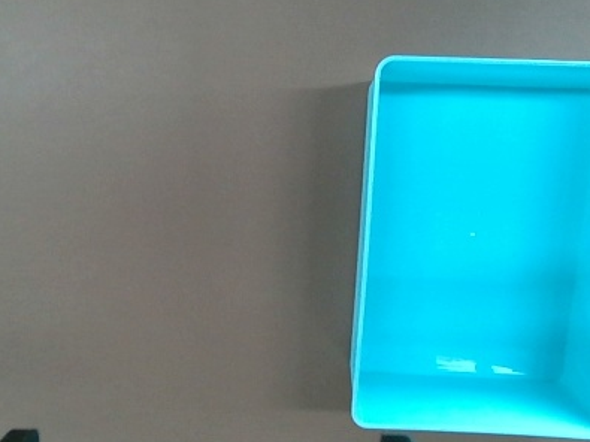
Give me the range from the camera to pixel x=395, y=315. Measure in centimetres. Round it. 61 centimetres.
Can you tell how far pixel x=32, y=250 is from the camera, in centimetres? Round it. 58 centimetres.
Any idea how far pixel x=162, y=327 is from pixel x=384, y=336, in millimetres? 234 millimetres.
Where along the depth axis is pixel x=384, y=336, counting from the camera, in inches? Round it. 24 inches.
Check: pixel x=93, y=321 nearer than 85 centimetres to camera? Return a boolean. True
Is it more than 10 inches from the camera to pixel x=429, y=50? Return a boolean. True
